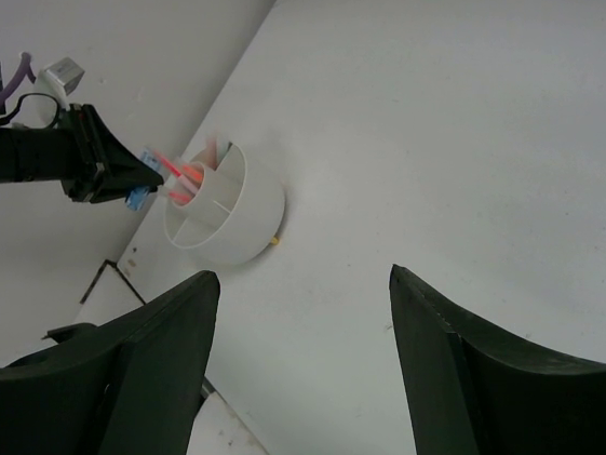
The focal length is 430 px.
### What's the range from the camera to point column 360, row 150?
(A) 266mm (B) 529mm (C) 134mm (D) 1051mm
(B) 529mm

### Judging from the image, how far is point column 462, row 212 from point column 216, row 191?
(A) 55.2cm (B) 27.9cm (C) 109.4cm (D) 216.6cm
(B) 27.9cm

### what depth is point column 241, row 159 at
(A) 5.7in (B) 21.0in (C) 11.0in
(B) 21.0in

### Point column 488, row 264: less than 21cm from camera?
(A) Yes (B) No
(B) No

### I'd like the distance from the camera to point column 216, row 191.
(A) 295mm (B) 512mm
(B) 512mm

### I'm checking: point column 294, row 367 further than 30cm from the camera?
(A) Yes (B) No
(A) Yes

